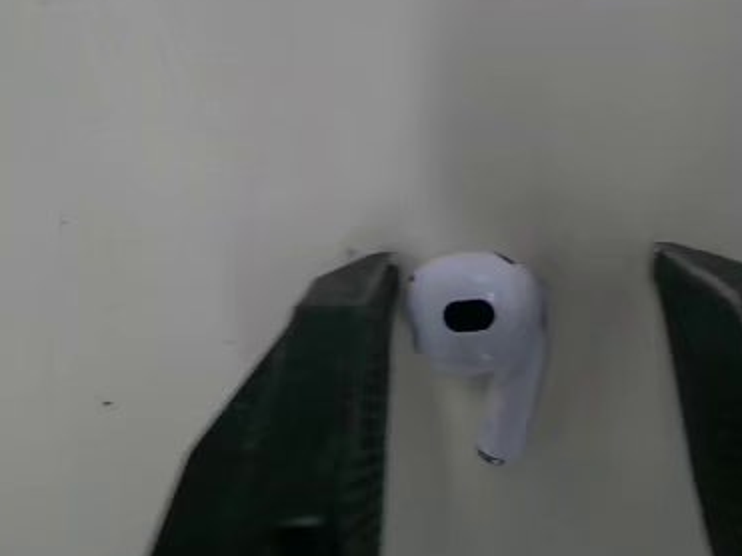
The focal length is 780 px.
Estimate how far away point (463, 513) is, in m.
0.112
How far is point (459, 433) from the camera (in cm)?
11.1
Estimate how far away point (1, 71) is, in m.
0.101
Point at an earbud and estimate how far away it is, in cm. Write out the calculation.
Position in the image: (477, 313)
Edges: (432, 361), (544, 354)
Size in pixels = √((544 − 432)² + (361 − 354)²) = 112 px
Real size ≈ 1.5 cm
Distance from the camera = focal length × real size / size in pixels = 780 × 1.5 / 112 = 10.4 cm
